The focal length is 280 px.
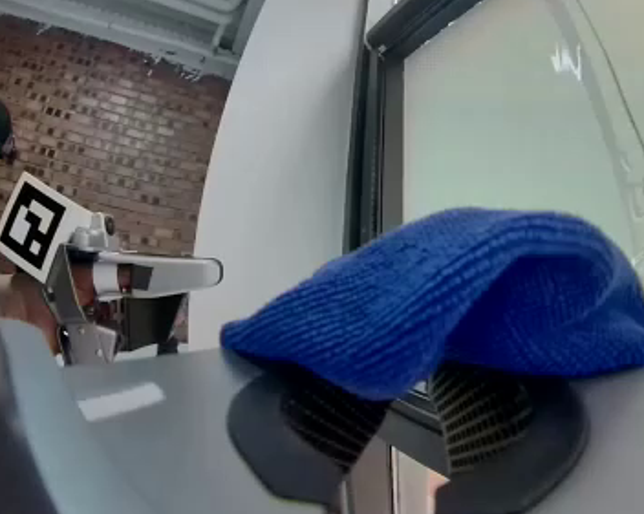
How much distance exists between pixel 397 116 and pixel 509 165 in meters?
0.284

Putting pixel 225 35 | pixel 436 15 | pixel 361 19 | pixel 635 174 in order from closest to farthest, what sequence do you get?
pixel 635 174
pixel 436 15
pixel 361 19
pixel 225 35

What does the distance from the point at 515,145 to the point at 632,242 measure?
215 millimetres

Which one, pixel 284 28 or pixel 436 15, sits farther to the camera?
pixel 284 28

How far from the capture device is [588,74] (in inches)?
7.58

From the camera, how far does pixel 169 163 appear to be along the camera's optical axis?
1705mm

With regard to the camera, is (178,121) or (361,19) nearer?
(361,19)

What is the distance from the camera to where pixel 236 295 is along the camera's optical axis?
48.4cm

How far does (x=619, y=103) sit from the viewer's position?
0.543ft

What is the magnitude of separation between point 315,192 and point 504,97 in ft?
1.276

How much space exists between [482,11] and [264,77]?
0.473 meters

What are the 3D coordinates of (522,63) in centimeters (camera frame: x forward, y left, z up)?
(28.2, -30.1, 29.8)

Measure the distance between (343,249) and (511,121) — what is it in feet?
1.283

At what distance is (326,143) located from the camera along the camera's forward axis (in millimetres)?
555

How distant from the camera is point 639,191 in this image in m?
0.165

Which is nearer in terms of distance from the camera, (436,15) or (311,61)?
(436,15)

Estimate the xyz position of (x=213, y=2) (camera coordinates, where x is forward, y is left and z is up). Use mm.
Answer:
(1262, 783, 1416)

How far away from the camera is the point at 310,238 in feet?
1.764

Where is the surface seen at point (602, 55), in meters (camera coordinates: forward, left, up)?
(0.167, -0.347, 0.245)

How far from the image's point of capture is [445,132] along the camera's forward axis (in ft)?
1.463

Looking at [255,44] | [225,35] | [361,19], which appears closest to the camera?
[255,44]

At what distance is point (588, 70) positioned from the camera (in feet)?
0.628

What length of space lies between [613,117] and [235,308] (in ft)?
2.016
